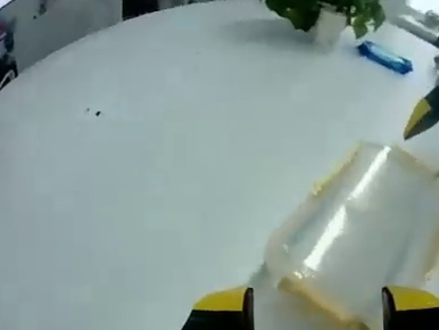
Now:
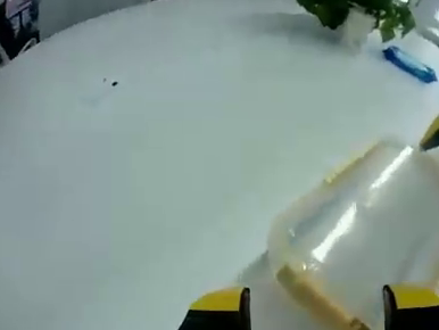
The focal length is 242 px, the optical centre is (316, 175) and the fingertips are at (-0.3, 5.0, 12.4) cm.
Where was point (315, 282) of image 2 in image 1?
[312, 289]
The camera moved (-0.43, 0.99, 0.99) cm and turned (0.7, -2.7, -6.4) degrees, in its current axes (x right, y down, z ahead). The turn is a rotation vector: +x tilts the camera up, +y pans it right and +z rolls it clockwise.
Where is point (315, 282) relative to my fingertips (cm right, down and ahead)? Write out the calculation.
Same point in image 1: (312, 289)
Lens distortion: significant, but it mostly cancels in the depth
Corrected for the turn = (312, 289) rotated by (-0.7, 2.7, 6.4) degrees = (310, 292)
Shift in y = 292 - 282 = 10 px
Pixels from centre = 292 - 175 = 117 px
Depth = (focal length * move down - pixels from centre * move ahead) / shift = (242 * 0.99 - 117 * 0.99) / 10 = (239.58 - 115.83) / 10 = 123.75 / 10 = 12.4 cm
Right of the camera ~ -0.1 cm
Down from the camera ~ 5.9 cm
Offset = (right, down, depth) - fingertips = (-0.1, 5.9, 12.4) - (-0.3, 5.0, 12.4) = (0.2, 0.9, 0.0) cm
Between the fingers? yes
